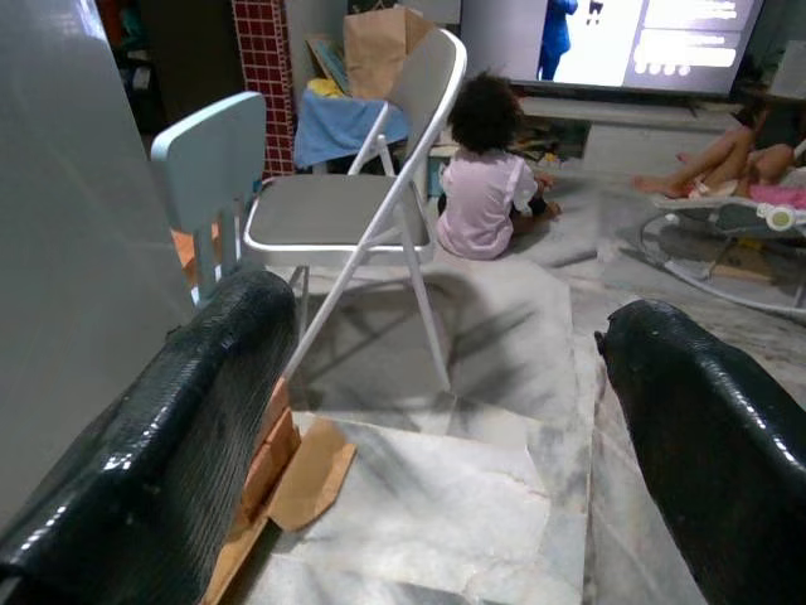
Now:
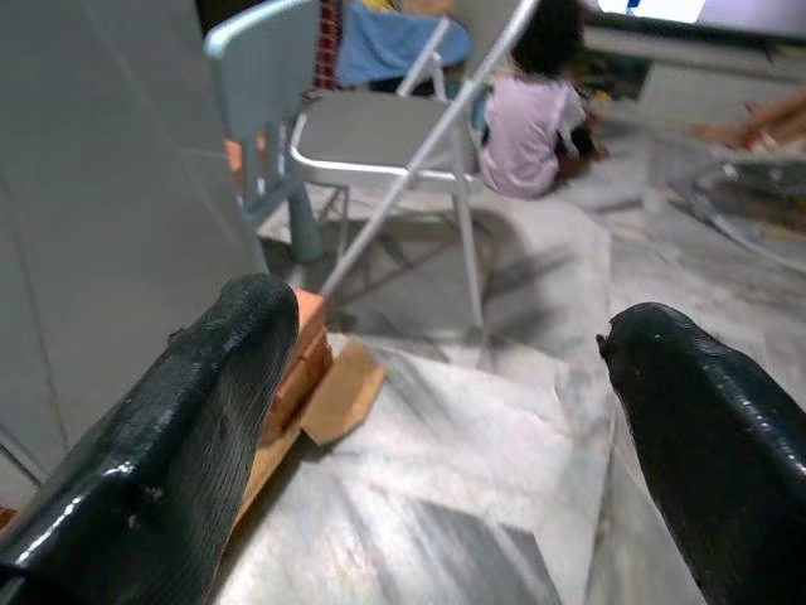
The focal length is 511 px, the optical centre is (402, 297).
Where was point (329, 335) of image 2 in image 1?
[295, 415]
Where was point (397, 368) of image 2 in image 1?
[367, 442]
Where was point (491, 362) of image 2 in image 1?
[462, 426]
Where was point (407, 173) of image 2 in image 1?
[357, 249]
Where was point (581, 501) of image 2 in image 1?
[564, 565]
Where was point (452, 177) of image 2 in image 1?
[402, 249]
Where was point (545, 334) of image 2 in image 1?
[514, 393]
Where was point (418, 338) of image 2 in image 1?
[387, 409]
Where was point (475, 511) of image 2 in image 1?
[455, 588]
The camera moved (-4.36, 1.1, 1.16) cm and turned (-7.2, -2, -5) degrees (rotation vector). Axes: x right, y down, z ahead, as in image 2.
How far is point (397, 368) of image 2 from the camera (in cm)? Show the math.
Match in image 1: (367, 442)
Lens distortion: small
Without the rotation = (367, 442) rotated by (7.2, 2, 5) degrees = (376, 372)
Parallax in x = 376 - 397 = -21 px
Pixels from centre = 376 - 402 = -26 px
Depth = (focal length × move right - pixels from centre × move ahead) / parallax = (511 × (-4.36) - (-26) × 1.16) / (-21) = (-2227.96 - (-30.16)) / (-21) = -2197.8 / (-21) = 104.7 cm
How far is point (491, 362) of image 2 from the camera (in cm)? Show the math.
Match in image 1: (462, 426)
Lens distortion: small
Without the rotation = (462, 426) rotated by (7.2, 2, 5) degrees = (470, 365)
Parallax in x = 470 - 491 = -21 px
Pixels from centre = 470 - 402 = 68 px
Depth = (focal length × move right - pixels from centre × move ahead) / parallax = (511 × (-4.36) - 68 × 1.16) / (-21) = (-2227.96 - 78.88) / (-21) = -2306.84 / (-21) = 109.8 cm
